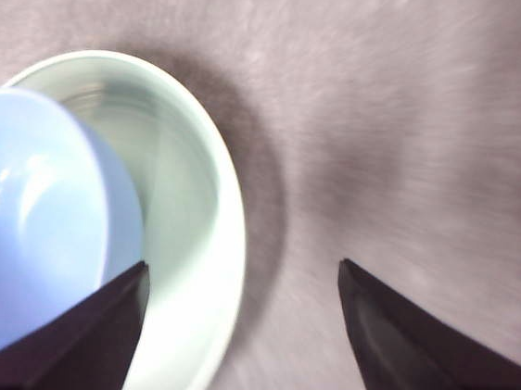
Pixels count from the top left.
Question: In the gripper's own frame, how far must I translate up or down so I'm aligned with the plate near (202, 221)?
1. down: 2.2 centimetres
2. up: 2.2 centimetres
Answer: 1.

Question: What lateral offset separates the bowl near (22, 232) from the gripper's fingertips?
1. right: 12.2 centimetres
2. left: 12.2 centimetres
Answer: 2.

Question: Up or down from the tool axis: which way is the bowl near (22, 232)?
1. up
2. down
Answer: 2.

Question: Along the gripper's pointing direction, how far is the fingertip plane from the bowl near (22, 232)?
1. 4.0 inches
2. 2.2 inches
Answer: 1.

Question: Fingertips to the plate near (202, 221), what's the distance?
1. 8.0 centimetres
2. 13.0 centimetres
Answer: 1.

